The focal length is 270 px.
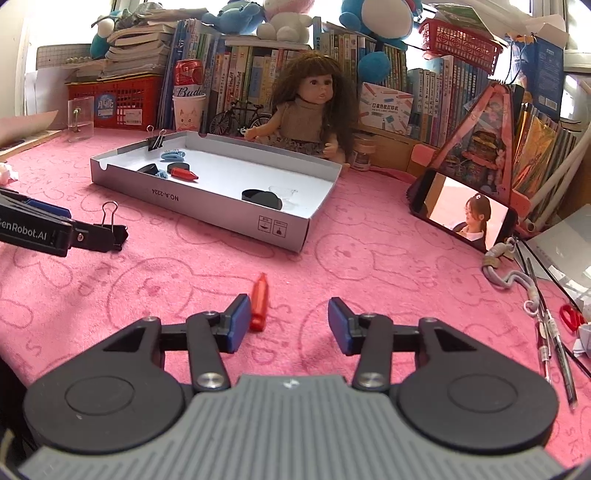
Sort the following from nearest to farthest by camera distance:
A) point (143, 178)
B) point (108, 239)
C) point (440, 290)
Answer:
point (108, 239) < point (440, 290) < point (143, 178)

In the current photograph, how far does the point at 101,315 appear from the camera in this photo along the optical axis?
146 mm

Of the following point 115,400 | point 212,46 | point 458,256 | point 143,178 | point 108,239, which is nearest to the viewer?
point 115,400

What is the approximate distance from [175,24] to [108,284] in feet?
2.27

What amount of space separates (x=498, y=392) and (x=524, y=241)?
536 millimetres

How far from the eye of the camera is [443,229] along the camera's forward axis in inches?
14.32

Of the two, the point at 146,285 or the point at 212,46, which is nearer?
the point at 146,285

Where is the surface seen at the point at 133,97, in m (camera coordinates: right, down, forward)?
(-0.415, -0.362, 0.571)

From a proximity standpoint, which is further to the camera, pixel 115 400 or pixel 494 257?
pixel 494 257

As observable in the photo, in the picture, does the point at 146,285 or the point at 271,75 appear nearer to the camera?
the point at 146,285

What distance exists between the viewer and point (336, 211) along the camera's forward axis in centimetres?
34.9

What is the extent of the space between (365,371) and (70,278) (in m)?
0.22

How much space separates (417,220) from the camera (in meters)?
0.38

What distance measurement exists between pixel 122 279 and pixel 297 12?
71.1 cm

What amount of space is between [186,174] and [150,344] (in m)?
0.31

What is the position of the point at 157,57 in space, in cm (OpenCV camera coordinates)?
(-32.9, -43.6, 51.3)

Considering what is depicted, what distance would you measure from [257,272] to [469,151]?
1.211 ft

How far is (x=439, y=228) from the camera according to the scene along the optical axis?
368mm

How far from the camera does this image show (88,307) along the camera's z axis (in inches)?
5.81

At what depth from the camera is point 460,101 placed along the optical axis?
0.50 metres

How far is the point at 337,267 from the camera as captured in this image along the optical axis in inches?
9.62

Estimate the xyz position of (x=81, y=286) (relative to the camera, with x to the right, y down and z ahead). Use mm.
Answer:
(-158, 38, 159)

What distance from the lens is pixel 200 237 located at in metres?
0.24
